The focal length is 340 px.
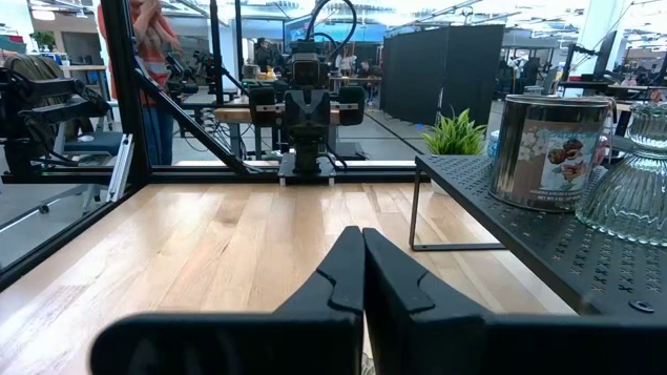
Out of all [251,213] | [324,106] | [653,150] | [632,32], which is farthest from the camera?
[632,32]

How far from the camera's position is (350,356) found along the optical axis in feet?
0.113

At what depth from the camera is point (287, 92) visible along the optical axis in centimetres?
55.7

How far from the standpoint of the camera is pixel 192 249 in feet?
1.565

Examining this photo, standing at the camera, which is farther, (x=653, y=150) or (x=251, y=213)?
(x=251, y=213)

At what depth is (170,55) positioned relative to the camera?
185.3cm

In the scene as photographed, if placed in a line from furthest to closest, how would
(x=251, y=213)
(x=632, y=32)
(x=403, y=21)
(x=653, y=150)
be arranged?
(x=403, y=21), (x=632, y=32), (x=251, y=213), (x=653, y=150)

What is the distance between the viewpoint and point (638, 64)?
338.9cm

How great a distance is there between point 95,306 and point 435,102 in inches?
206.48

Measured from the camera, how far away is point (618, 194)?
9.71 inches

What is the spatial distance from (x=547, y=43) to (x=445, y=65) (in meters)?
1.309

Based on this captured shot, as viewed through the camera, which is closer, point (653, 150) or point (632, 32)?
point (653, 150)

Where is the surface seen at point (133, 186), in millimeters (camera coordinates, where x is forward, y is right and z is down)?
(707, -417, -2)

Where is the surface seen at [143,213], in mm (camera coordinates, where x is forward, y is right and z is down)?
(585, -328, 45)

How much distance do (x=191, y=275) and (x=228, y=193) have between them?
0.291m

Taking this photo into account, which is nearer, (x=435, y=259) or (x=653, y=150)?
(x=653, y=150)

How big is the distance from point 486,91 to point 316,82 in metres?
4.926

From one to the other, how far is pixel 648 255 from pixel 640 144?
3.10 inches

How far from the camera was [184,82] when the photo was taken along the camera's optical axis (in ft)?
5.989

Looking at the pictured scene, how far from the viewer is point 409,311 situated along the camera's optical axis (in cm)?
6.0

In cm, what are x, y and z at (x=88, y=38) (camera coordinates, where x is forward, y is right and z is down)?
(429.3, -312.4, -190.5)

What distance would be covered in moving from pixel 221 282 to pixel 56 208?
0.406 meters

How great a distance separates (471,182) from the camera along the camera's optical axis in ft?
1.158
